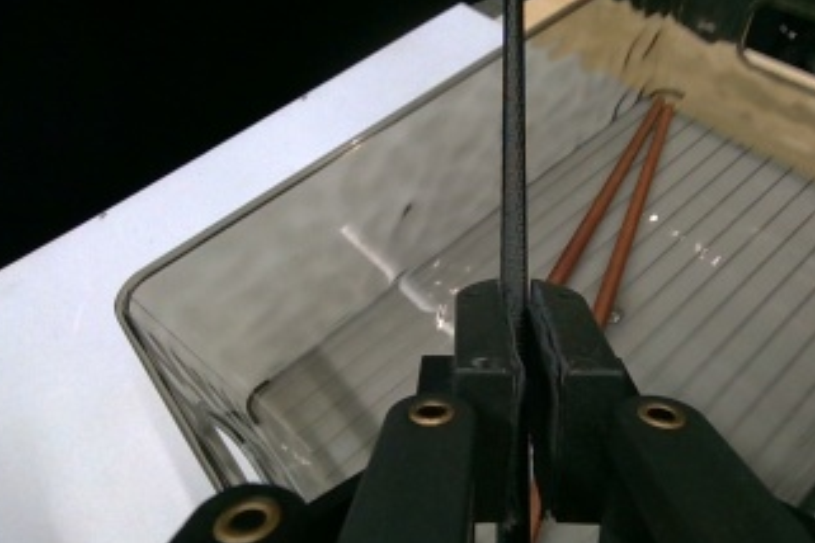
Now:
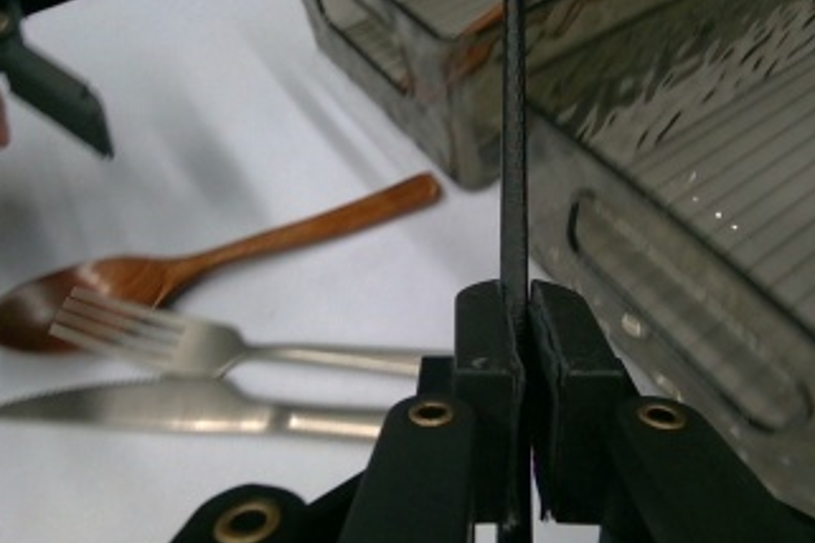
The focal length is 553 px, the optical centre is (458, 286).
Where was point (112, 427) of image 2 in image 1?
out of view
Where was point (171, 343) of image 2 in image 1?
out of view
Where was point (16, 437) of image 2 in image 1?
out of view
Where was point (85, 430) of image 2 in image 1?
out of view
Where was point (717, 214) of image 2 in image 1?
out of view
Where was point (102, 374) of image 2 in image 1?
out of view
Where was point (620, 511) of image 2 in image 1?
on the gripper
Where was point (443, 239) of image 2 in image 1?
out of view
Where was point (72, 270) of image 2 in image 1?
out of view
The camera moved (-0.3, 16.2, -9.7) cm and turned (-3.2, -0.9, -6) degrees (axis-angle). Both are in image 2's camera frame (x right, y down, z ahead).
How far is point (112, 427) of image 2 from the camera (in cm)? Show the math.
In image 1: out of view, so can't triangulate
Depth ≈ 19.9 cm
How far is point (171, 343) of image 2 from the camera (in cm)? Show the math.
In image 1: out of view, so can't triangulate
Depth ≈ 21.2 cm
